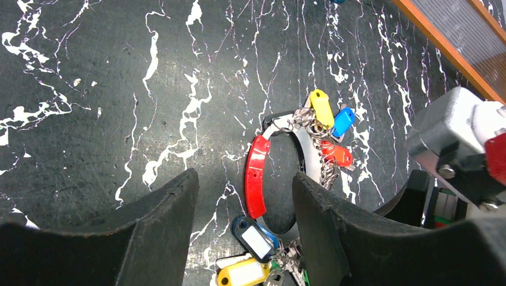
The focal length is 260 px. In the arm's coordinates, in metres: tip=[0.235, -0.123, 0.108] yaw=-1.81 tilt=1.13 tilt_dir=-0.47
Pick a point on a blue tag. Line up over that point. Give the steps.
Blue tag: at (345, 117)
Where the gripper would land: (199, 184)
Error right in the picture: about 0.174 m
Error up in the picture: about 0.084 m
Picture right, in the arm's axes = (cos(yaw), sin(yaw)) = (cos(-1.81), sin(-1.81)) = (-0.237, -0.972)
Picture up, in the arm's axes = (-sin(yaw), cos(yaw)) = (0.972, -0.237)
Move = error right * picture right + error up * picture up = 0.174 * (-0.237, -0.972) + 0.084 * (0.972, -0.237) = (0.040, -0.189) m
Goal = tip + move = (0.235, -0.123) + (0.040, -0.189) = (0.275, -0.312) m
Length of the move = sqrt(0.040^2 + (-0.189)^2) = 0.193 m
Already lined up (within 0.02 m)? 0.193 >= 0.02, so no
